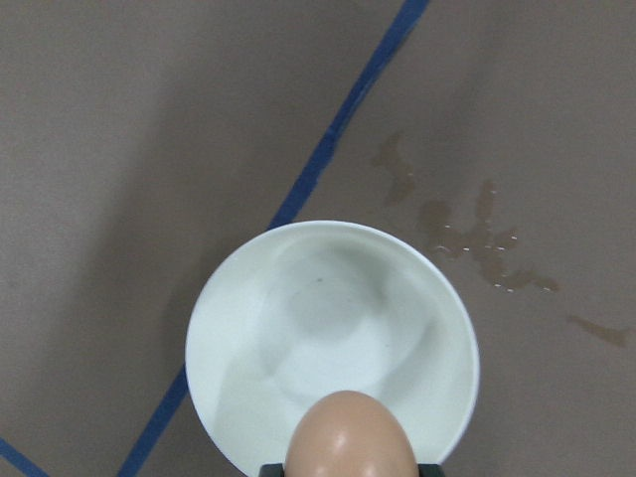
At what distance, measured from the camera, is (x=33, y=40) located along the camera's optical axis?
257 mm

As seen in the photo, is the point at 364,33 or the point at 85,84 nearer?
the point at 364,33

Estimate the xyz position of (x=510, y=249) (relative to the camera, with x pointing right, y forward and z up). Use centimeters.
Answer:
(9.4, 22.7, -0.4)

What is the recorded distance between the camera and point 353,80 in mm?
232

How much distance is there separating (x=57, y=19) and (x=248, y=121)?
124 mm

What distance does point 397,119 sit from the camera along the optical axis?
9.06 inches

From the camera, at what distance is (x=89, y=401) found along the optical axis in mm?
274

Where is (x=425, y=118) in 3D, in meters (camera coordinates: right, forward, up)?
(0.053, 0.228, 0.060)

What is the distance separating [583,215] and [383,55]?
4.87 inches

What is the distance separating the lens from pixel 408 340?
236 mm

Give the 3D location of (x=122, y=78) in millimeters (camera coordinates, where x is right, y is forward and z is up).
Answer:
(-106, 251, 89)

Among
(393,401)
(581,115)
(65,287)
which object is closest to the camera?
(581,115)

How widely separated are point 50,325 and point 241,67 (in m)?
0.187

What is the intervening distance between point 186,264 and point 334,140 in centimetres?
10.6

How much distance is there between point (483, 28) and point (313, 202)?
0.117 meters

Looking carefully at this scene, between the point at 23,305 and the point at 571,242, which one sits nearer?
the point at 571,242

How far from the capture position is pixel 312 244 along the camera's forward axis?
23.4 cm

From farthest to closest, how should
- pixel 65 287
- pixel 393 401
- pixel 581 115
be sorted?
pixel 65 287 > pixel 393 401 > pixel 581 115

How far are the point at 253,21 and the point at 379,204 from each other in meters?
0.113

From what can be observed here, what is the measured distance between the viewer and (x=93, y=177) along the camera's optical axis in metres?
0.260

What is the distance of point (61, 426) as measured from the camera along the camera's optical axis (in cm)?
27.9

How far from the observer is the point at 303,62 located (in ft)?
0.769
